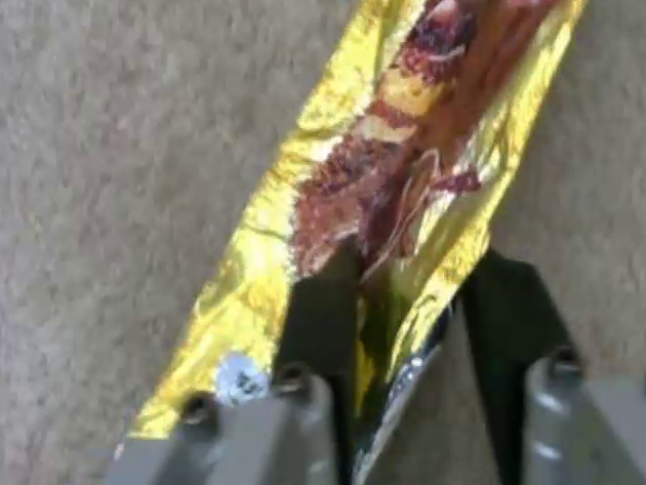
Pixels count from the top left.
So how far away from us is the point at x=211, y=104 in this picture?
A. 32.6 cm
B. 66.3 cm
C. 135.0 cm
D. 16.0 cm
D. 16.0 cm
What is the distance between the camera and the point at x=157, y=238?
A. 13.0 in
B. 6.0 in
B. 6.0 in
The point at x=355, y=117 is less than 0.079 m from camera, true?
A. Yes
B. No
B. No
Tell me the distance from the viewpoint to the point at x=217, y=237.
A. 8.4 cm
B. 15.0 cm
B. 15.0 cm
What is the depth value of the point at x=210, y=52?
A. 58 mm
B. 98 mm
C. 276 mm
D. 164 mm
D. 164 mm
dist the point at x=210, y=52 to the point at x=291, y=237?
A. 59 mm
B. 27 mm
A. 59 mm
